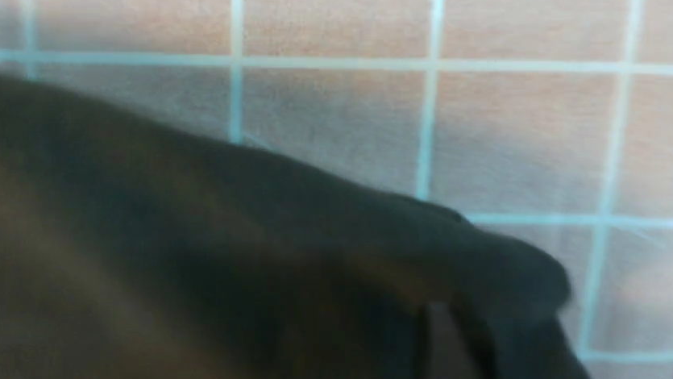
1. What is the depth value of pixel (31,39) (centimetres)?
16.4
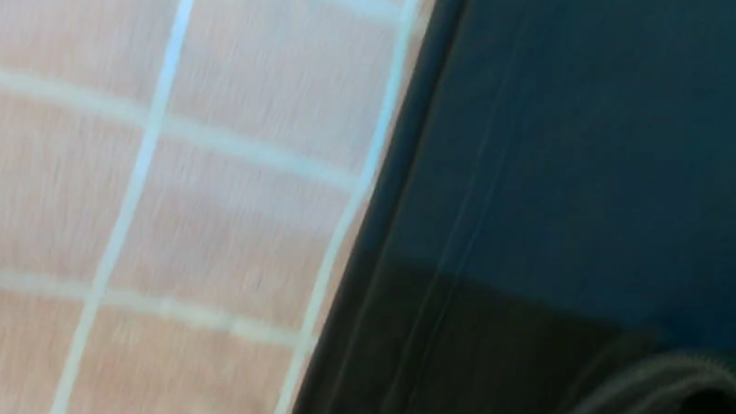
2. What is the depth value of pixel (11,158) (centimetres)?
17.8
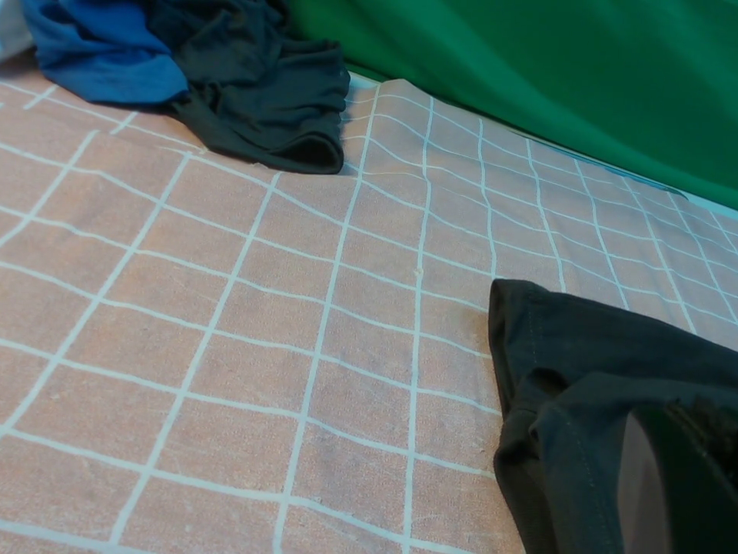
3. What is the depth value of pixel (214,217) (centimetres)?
38.6
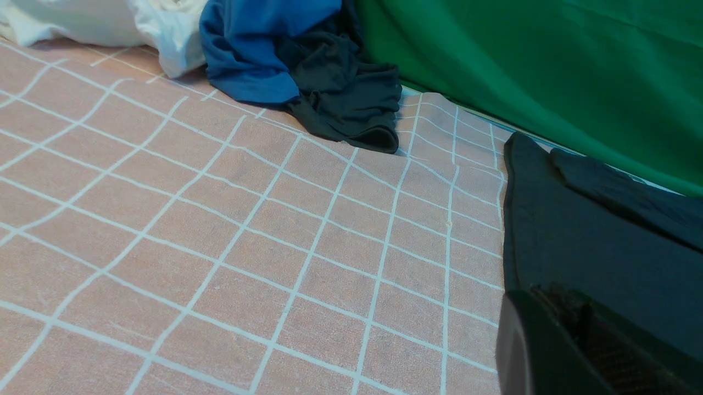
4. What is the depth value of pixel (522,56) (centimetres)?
61.7
